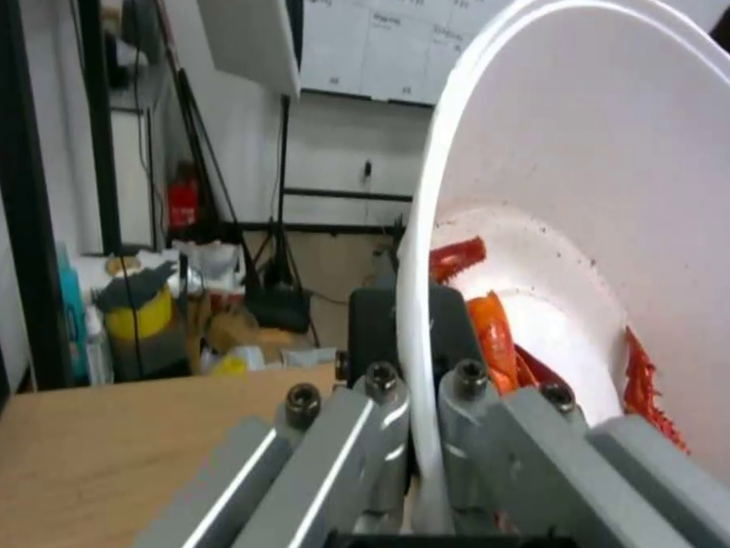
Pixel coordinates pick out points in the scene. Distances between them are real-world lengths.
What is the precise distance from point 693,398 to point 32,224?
2.420 feet

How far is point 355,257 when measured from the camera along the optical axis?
2785mm

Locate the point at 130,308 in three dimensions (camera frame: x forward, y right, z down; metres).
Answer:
(0.767, -0.466, 0.051)

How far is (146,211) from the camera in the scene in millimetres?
1584

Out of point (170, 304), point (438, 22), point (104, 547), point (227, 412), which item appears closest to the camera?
point (104, 547)

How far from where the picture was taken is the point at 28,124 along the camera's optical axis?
51.0 cm

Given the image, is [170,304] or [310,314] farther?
[310,314]

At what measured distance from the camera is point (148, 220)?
1.60 metres

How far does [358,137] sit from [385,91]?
0.34m

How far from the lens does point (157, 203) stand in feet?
5.77

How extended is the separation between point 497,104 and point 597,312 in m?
0.12

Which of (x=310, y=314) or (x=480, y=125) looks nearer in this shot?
(x=480, y=125)

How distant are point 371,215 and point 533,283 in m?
2.85

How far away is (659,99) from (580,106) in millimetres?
40

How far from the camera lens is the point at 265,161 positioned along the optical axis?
265.2cm

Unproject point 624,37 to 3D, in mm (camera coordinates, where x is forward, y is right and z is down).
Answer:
(188, 125, -86)

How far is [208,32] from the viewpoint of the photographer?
154.5 cm

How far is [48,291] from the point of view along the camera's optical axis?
1.906ft

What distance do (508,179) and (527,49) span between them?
0.06 meters

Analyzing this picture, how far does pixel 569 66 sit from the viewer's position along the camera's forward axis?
0.633 feet

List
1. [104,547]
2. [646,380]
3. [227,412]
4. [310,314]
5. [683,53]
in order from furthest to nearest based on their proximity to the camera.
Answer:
[310,314] → [227,412] → [104,547] → [646,380] → [683,53]

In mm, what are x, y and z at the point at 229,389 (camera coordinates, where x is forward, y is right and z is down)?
(564, -198, 126)

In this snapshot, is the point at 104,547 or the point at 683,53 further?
the point at 104,547
